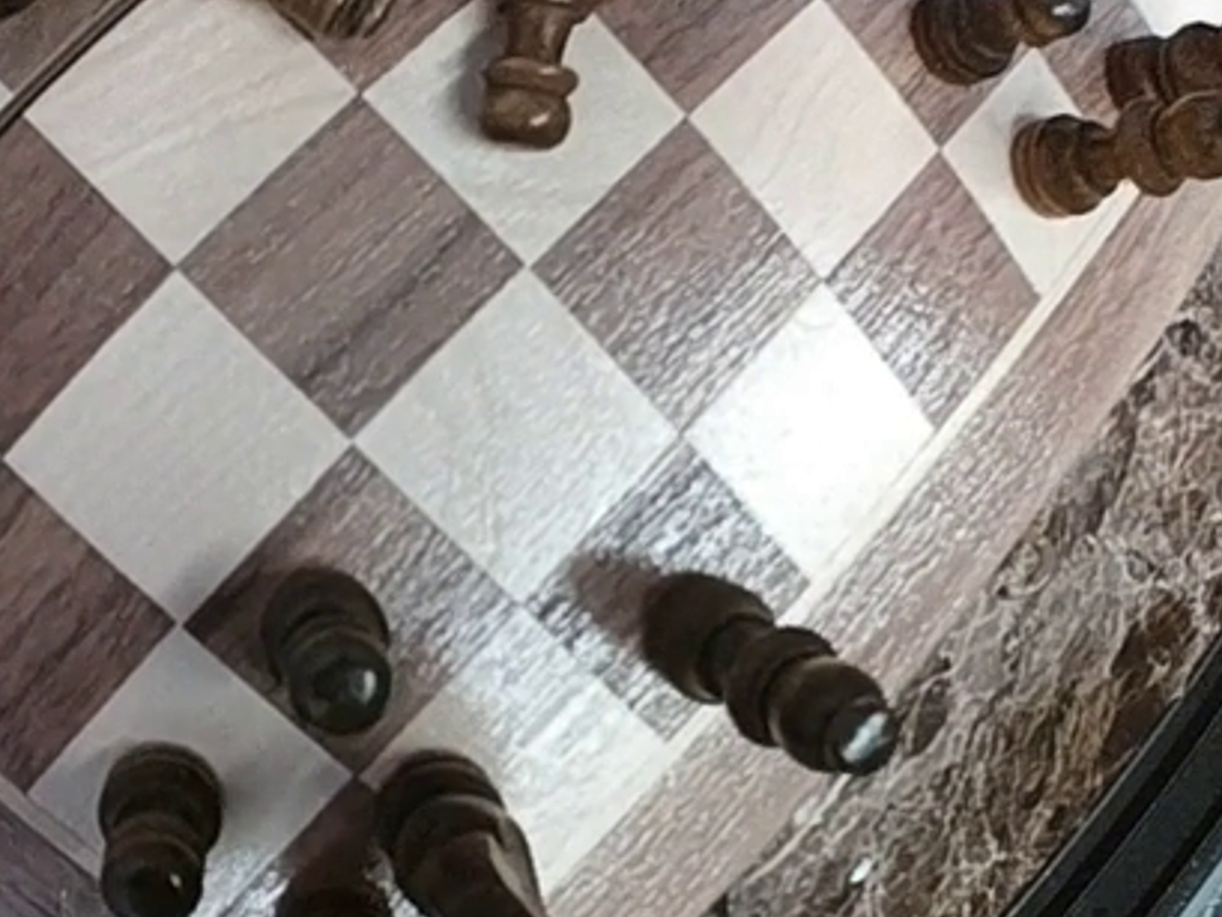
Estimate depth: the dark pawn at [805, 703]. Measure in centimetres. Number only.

10.2

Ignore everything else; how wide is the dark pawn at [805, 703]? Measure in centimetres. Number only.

1.3

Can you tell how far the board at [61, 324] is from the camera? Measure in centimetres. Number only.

11.1

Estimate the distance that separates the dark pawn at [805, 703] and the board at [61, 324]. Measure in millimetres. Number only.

93

